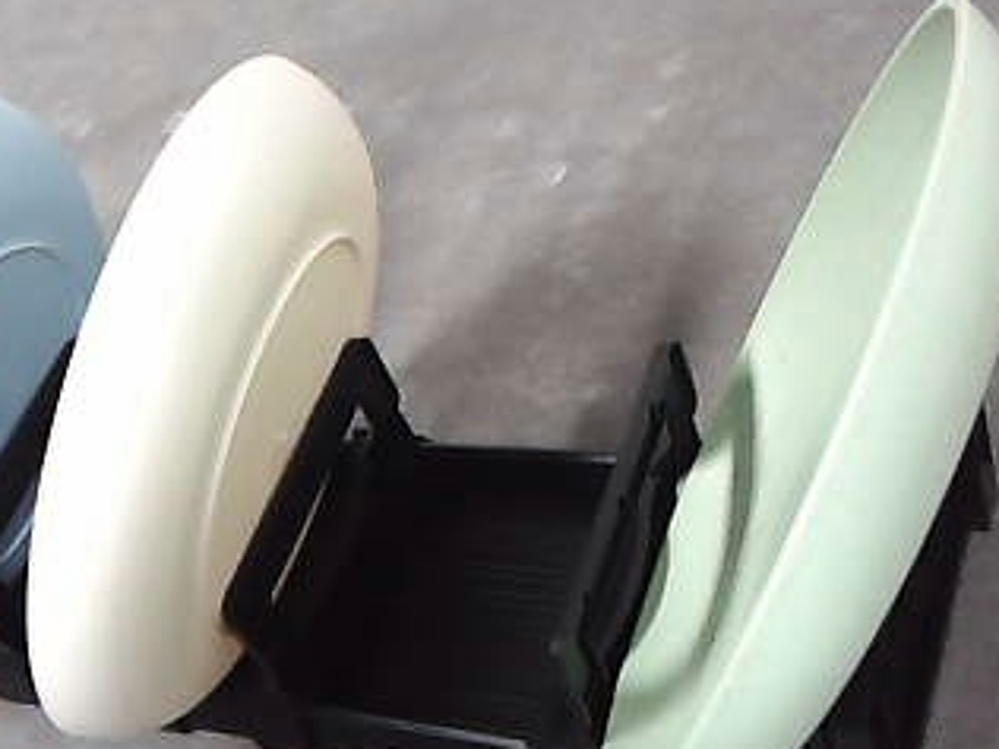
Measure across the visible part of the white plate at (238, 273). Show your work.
Actual span ≈ 18.0 cm
Edge pixels: (65, 729), (319, 82)
Span in pixels = √((319 − 65)² + (729 − 82)²) = 695 px
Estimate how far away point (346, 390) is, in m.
0.441
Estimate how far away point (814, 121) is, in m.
0.521
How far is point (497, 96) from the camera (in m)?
0.614
